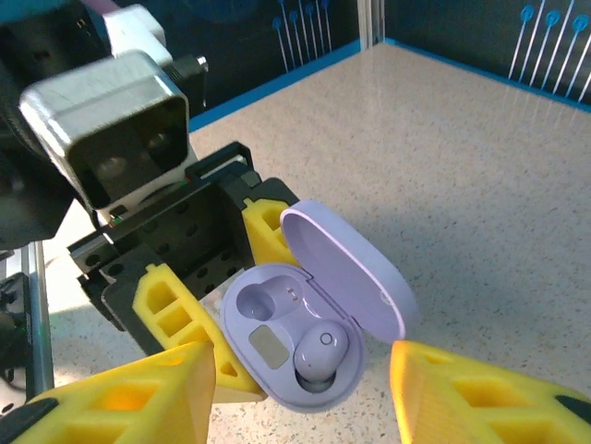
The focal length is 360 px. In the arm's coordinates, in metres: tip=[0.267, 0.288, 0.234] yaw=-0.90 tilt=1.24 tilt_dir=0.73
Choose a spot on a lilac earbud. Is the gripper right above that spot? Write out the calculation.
Lilac earbud: pixel (320, 351)
Spot straight below the gripper: (320, 404)
Error right in the image ~ 0.001 m
Error up in the image ~ 0.014 m
Image right, in the arm's axes = (cos(yaw), sin(yaw)) = (cos(-0.90), sin(-0.90)) = (0.622, -0.783)
Image up, in the arm's axes = (-sin(yaw), cos(yaw)) = (0.783, 0.622)
Move = error right * image right + error up * image up = 0.001 * (0.622, -0.783) + 0.014 * (0.783, 0.622) = (0.012, 0.008) m
Goal = tip + move = (0.267, 0.288) + (0.012, 0.008) = (0.279, 0.296) m
Distance to move = sqrt(0.012**2 + 0.008**2) = 0.014 m
Lined up (within 0.02 m)? 0.014 < 0.02, so yes
